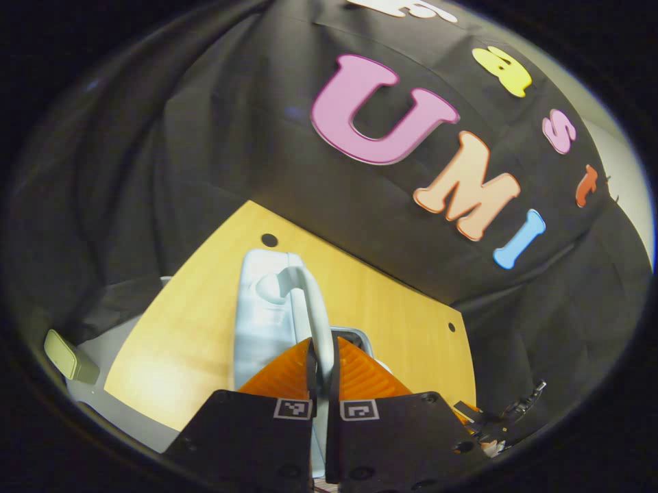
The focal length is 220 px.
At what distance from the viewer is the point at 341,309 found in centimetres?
58.4

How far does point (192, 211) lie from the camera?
28.84 inches

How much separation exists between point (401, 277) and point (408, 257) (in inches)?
4.67

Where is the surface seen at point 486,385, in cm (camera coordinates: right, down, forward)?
(77.4, 77.1, 64.4)

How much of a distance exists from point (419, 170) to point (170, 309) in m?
0.71

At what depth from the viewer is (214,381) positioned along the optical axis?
0.30 metres

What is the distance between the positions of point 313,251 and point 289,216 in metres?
0.16

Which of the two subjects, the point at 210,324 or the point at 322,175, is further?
the point at 322,175

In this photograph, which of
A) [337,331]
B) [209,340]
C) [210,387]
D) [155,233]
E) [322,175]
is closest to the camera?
[210,387]

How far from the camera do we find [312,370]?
3.71 inches

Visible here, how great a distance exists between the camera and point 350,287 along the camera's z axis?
0.66 metres

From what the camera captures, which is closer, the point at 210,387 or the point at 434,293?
the point at 210,387

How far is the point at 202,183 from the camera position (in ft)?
2.16

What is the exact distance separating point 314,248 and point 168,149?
0.65 m

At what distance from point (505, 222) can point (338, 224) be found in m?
0.60

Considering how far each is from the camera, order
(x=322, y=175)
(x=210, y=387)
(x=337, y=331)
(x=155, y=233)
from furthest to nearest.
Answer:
(x=155, y=233) → (x=322, y=175) → (x=337, y=331) → (x=210, y=387)

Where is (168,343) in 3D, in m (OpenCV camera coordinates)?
(-0.308, 0.209, 0.298)

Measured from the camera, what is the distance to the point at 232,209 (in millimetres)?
740

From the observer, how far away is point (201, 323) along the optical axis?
0.37 metres

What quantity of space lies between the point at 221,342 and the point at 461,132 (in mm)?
804

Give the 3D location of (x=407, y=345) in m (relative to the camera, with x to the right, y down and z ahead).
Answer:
(0.246, 0.351, 0.592)

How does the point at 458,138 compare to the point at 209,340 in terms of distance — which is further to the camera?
the point at 458,138

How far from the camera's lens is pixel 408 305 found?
2.423 feet
